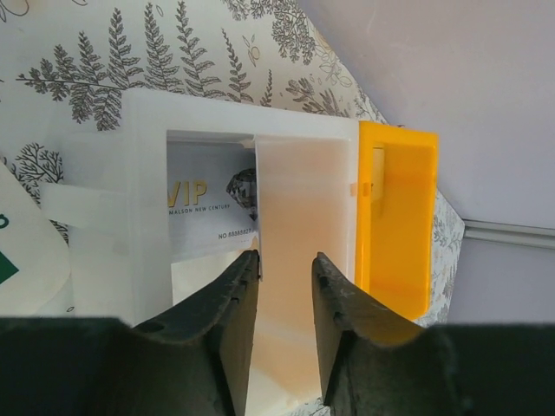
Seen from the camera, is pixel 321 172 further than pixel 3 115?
Yes

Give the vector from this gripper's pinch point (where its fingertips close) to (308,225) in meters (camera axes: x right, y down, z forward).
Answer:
(0.015, -0.011, 0.052)

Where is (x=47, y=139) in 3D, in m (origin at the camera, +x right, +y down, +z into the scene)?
(-0.093, -0.028, 0.152)

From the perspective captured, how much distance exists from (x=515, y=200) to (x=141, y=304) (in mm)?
550

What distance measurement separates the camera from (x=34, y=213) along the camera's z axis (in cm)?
15.0

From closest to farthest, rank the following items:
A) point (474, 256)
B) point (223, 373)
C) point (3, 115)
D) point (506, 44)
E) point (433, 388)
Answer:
point (433, 388) < point (223, 373) < point (3, 115) < point (506, 44) < point (474, 256)

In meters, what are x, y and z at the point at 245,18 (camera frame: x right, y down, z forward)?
(-0.019, -0.114, 0.226)

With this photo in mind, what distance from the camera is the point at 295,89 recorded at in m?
0.27

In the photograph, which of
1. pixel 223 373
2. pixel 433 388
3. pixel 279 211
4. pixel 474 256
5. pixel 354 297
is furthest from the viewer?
pixel 474 256

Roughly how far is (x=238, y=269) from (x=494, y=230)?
2.143 ft

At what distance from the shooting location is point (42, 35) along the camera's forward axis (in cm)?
14.7

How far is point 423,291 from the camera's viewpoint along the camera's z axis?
0.945 ft

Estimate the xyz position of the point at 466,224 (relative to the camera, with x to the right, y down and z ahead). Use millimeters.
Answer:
(344, 31, 668)

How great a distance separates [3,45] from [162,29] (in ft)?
0.23

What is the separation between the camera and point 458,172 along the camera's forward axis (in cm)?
47.2

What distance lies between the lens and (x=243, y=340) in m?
0.10

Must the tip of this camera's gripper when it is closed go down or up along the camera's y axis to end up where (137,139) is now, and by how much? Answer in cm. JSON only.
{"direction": "up", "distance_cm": 3.9}

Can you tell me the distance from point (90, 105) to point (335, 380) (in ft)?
0.49

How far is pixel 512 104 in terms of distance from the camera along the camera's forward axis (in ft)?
1.00

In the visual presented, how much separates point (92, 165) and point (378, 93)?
0.28 meters

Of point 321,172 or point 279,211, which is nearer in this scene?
point 321,172

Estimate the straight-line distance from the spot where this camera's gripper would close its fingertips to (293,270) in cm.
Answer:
6.4

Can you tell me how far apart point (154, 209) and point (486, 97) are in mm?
306

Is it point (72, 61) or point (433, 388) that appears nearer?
point (433, 388)

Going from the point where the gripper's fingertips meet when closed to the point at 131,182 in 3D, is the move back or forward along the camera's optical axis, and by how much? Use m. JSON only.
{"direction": "back", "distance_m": 0.049}

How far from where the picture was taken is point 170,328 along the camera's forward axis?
0.07 meters

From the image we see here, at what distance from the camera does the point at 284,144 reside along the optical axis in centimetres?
20.2
